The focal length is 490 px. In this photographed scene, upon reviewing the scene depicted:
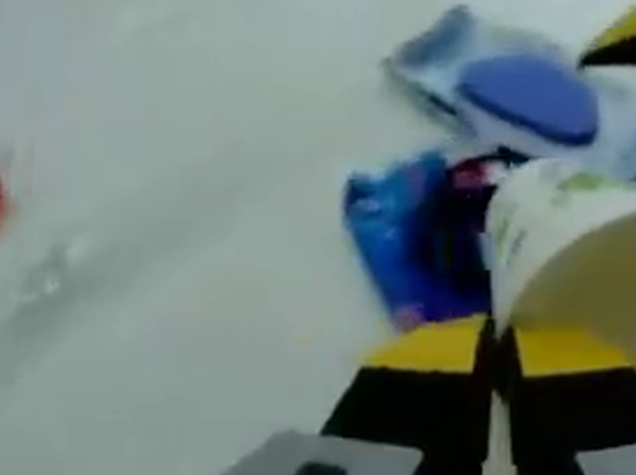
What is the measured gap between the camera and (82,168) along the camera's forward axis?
336mm

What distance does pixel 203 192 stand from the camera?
0.312m

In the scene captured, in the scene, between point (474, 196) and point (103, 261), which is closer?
point (474, 196)

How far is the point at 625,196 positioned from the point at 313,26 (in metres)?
0.377

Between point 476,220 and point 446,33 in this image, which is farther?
point 446,33

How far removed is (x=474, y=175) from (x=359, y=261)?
0.082 metres

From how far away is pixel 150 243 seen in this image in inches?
11.52

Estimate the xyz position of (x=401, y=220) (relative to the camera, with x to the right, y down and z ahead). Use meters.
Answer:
(0.045, -0.010, 0.267)

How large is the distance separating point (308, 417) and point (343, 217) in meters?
0.117

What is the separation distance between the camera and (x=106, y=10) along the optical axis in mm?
485

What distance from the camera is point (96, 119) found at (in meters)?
0.368

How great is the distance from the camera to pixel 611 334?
3.98 inches

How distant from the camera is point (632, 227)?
0.089 m

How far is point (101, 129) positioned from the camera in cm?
36.0

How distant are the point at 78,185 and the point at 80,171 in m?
0.013

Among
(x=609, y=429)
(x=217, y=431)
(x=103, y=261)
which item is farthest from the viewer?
(x=103, y=261)

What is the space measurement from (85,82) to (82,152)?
9.4cm

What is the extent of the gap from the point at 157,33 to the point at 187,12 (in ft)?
0.140

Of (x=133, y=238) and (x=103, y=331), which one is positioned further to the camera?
(x=133, y=238)

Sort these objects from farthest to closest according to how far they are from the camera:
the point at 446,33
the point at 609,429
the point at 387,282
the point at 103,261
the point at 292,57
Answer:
the point at 292,57 > the point at 446,33 > the point at 103,261 > the point at 387,282 > the point at 609,429

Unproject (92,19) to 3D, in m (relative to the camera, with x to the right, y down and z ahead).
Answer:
(-0.269, -0.209, 0.475)

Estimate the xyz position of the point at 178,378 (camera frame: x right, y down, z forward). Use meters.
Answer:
(-0.075, 0.073, 0.241)

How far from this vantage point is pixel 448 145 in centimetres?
31.3
